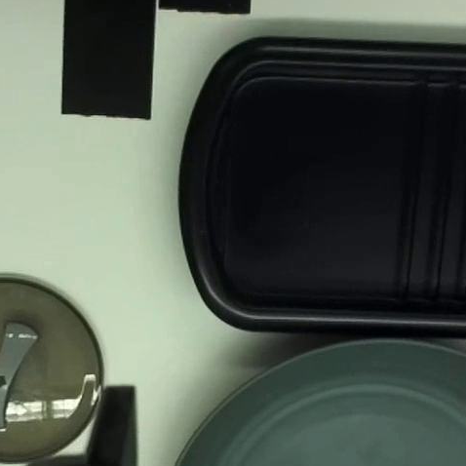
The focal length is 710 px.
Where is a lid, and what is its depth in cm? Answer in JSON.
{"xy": [9, 358], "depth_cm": 41.6}
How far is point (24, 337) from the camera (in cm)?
41.4
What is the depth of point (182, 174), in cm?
37.4
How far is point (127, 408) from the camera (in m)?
0.14
